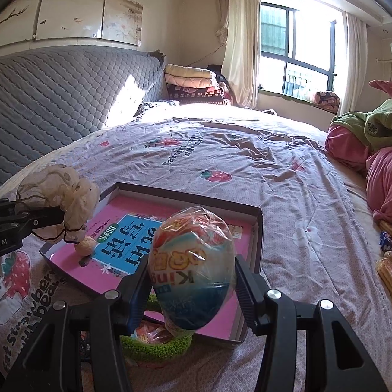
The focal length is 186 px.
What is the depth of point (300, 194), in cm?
39.3
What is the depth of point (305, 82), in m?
2.244
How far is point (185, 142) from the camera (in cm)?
61.8
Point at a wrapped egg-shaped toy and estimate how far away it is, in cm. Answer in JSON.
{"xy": [192, 268], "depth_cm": 8.6}
